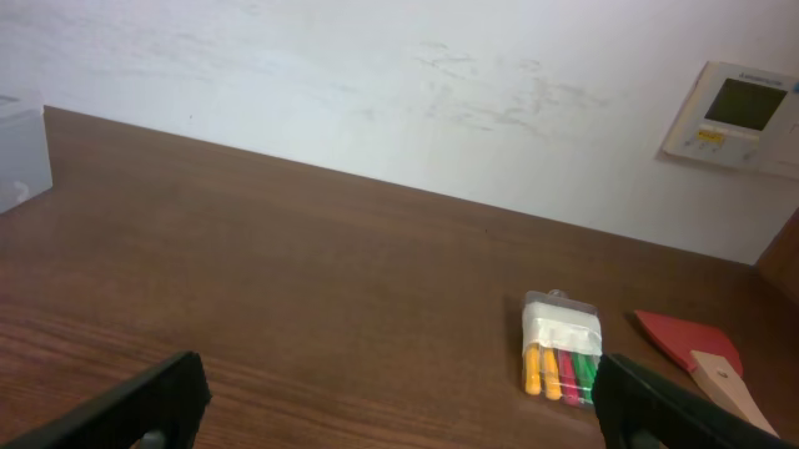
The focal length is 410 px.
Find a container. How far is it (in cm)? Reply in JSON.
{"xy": [562, 344], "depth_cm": 33.3}
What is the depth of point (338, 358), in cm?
31.5
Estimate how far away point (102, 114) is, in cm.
62.6
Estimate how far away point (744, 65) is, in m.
0.506
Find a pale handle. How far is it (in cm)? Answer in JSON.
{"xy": [717, 378], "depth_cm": 36.0}
